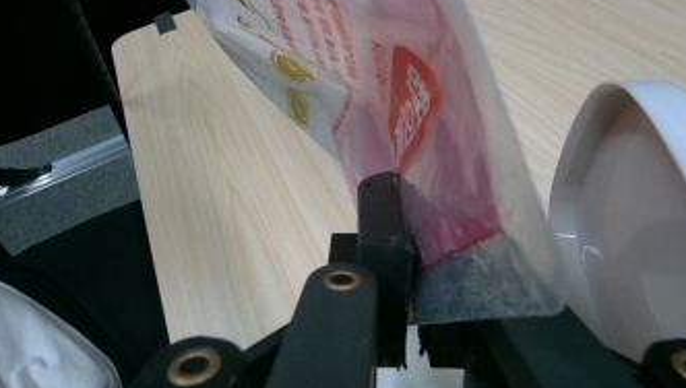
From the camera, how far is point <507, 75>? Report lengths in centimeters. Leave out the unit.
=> 37.0
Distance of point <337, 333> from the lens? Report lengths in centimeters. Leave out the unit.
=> 6.3
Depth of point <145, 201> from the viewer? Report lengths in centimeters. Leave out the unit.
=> 36.0
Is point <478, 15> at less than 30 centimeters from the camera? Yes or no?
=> No.
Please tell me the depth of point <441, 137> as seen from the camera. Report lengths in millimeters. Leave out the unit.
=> 78
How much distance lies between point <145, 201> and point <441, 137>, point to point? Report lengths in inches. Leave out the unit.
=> 13.0
